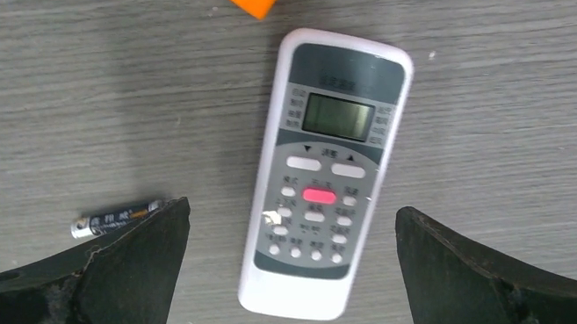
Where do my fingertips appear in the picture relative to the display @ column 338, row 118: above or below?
below
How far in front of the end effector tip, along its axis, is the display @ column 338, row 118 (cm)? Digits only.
3.2
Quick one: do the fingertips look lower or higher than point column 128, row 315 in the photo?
higher
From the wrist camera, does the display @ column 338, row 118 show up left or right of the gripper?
right
